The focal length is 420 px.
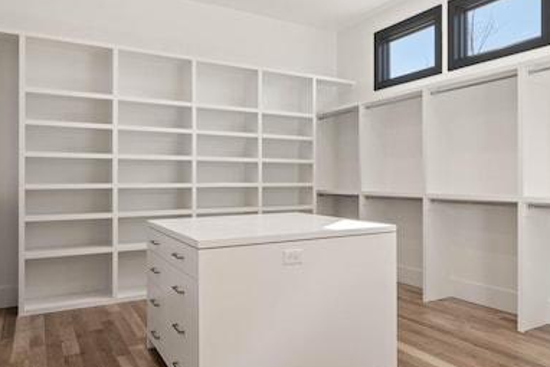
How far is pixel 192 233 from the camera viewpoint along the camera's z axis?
75.1 inches

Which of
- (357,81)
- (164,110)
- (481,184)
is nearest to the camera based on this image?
(481,184)

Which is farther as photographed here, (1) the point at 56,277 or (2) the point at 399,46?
(2) the point at 399,46

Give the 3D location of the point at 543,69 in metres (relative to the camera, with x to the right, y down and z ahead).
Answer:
(1.82, -0.77, 2.78)

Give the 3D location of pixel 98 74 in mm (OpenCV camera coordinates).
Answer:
(-1545, -966, 3778)

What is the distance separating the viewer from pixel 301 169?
187 inches

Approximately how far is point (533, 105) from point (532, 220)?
30.8 inches

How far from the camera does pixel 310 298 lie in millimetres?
1941

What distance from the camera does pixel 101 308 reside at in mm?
3449

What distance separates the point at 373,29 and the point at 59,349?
4.11 m

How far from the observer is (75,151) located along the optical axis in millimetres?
3669

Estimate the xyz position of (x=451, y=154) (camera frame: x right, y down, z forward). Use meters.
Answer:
(1.54, -0.25, 3.61)

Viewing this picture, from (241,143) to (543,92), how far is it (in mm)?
2713

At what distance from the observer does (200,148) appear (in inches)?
164

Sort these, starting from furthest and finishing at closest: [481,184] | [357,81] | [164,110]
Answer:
1. [357,81]
2. [164,110]
3. [481,184]

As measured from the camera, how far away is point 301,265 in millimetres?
1918

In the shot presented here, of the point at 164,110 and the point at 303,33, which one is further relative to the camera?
the point at 303,33

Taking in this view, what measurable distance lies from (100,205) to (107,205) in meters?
0.06

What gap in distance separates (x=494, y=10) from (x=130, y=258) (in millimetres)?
3818

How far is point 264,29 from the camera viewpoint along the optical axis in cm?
468

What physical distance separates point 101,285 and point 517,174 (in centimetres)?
349

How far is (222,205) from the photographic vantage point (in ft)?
14.1
